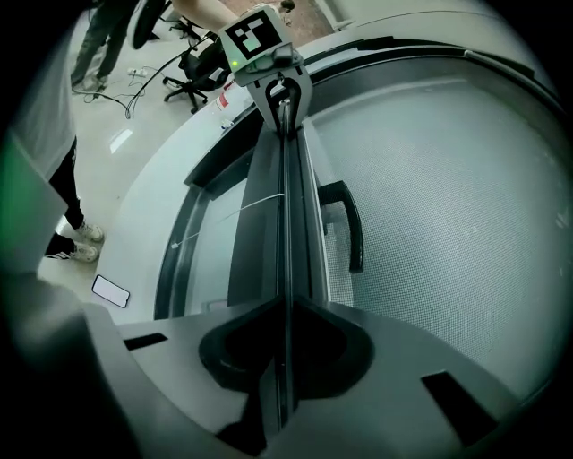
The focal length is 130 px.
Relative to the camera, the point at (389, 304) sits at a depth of 12.5 centimeters.
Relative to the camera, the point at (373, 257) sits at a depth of 14.7 centimeters.
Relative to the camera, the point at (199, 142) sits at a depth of 75.6 centimeters.
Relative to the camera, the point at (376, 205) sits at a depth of 16.8 centimeters.
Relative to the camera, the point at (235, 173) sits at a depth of 58.1 centimeters.
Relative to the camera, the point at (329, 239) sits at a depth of 18.2 centimeters.
